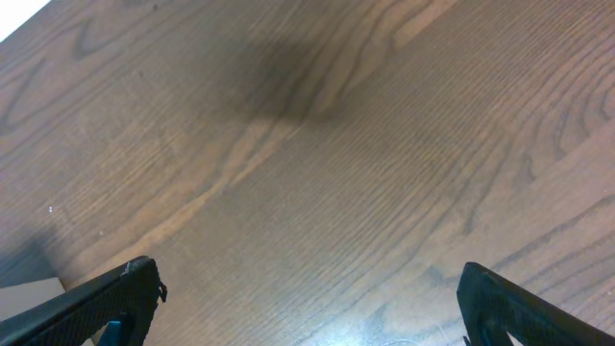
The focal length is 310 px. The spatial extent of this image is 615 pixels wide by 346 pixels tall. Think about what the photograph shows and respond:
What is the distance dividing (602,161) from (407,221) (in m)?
0.18

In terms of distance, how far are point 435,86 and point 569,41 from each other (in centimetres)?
13.1

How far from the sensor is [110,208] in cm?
34.0

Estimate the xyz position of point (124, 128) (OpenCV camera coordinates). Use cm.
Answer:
(-20.5, -4.9, 35.3)

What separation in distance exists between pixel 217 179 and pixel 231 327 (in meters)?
0.15

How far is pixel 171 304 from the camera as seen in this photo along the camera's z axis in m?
0.31

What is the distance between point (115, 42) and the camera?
0.37m

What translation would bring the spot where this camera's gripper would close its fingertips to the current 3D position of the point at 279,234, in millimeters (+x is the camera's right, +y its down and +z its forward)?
(-25, 27, 215)

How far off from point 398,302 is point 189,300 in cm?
20.4

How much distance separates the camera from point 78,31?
0.38m

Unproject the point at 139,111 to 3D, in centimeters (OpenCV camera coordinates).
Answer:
(-18.8, -6.8, 35.3)

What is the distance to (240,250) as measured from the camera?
313 millimetres

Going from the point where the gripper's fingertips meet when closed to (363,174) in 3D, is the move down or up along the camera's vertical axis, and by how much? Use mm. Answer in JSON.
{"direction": "up", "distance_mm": 32}

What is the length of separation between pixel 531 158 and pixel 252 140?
0.885 ft

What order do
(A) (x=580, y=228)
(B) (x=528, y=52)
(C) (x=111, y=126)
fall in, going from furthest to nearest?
1. (C) (x=111, y=126)
2. (B) (x=528, y=52)
3. (A) (x=580, y=228)

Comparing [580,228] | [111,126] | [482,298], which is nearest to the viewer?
[482,298]

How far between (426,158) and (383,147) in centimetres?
4.1

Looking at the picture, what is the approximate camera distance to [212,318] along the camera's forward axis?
0.31 meters

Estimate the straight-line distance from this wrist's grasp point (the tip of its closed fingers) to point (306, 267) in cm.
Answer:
21.4

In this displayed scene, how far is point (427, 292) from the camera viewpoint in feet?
0.93

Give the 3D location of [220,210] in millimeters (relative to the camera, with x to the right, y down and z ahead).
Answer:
(-87, 41, 322)

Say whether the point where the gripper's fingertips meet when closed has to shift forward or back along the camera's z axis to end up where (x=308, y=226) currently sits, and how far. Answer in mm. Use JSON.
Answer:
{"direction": "forward", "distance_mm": 212}

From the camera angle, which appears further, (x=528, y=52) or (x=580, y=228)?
(x=528, y=52)

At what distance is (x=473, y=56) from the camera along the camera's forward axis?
0.31 meters

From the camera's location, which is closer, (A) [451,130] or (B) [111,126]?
(A) [451,130]

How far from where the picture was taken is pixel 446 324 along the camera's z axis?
0.28 metres

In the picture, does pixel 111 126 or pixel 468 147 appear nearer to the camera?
pixel 468 147
